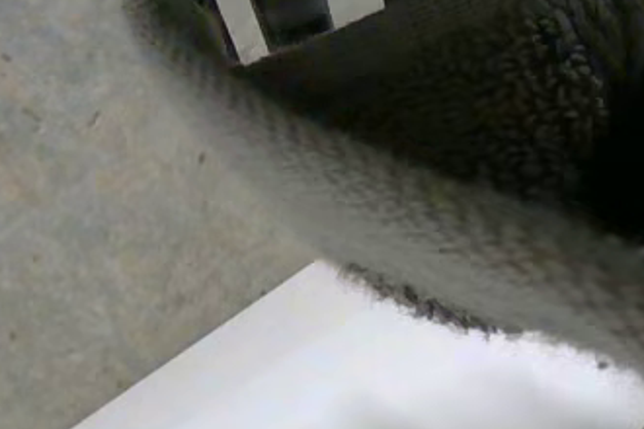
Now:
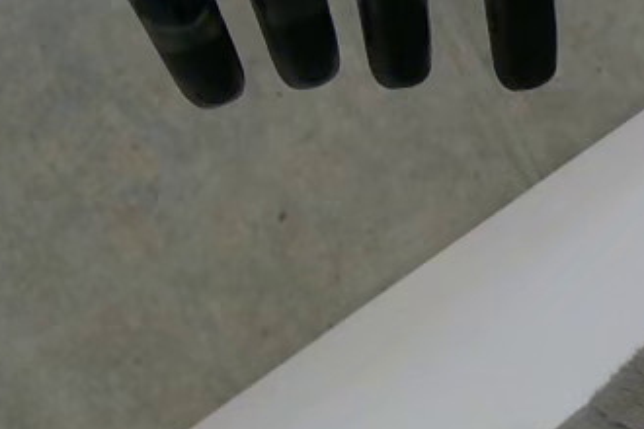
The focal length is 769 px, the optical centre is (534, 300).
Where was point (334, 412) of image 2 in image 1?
[276, 387]
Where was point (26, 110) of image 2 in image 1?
out of view
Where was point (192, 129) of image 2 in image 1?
[85, 40]
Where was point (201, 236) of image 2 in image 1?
[98, 177]
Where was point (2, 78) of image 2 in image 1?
out of view
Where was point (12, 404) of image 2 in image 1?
out of view
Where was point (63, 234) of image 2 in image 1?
out of view
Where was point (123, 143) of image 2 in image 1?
out of view
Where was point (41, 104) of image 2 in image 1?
out of view
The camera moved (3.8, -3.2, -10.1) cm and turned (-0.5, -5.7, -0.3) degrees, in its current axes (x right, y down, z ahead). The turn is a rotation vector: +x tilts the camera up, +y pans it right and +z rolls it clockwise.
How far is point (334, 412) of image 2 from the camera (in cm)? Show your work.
Same point in image 1: (276, 387)
Lens distortion: small
Without the rotation = (276, 387) rotated by (0.5, 5.7, 0.3) degrees = (358, 377)
Parallax in y = 377 - 412 = -35 px
Pixels from centre = 377 - 300 = 77 px
Depth = (focal length × move down - pixels from centre × move ahead) / parallax = (769 × (-3.2) - 77 × (-10.1)) / (-35) = (-2460.8 - (-777.7)) / (-35) = -1683.1 / (-35) = 48.1 cm
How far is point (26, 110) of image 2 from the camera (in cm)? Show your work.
Same point in image 1: out of view, so can't triangulate
Depth by eye ≈ 53.9 cm
